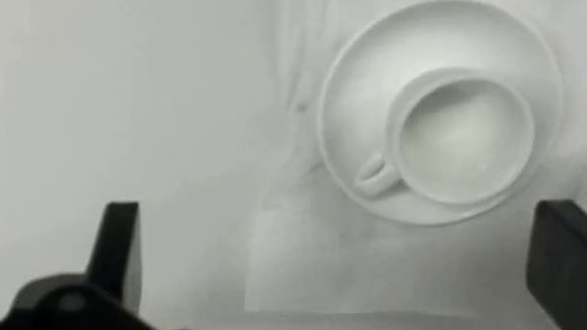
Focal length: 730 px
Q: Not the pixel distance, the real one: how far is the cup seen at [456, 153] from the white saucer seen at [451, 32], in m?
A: 0.063
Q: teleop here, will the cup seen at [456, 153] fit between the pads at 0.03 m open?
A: No.
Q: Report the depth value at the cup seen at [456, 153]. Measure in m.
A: 0.369
